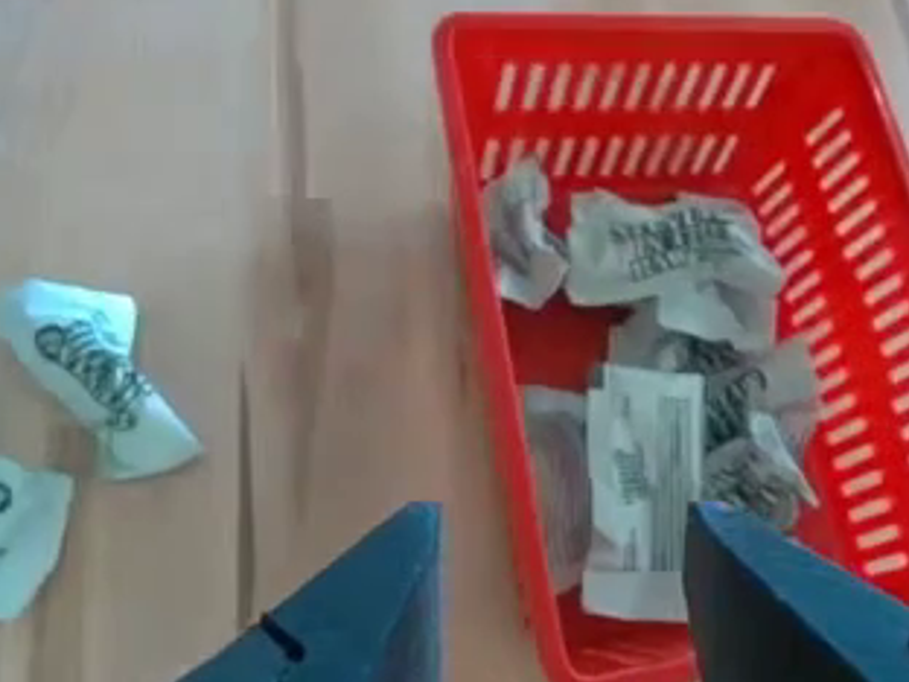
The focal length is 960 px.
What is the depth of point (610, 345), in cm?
24.9
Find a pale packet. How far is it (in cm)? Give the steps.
Pixel: (65, 324)
Endpoints: (37, 280), (177, 466)
Apparent span = sqrt((177 - 37)^2 + (466 - 280)^2) = 233 px
Real span ≈ 5.5 cm
Distance from the camera = focal length * real span / apparent span = 960 * 5.5 / 233 = 22.7 cm
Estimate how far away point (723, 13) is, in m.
0.313
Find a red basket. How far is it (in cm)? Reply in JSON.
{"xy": [723, 106], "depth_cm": 25.4}
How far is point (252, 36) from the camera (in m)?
0.272
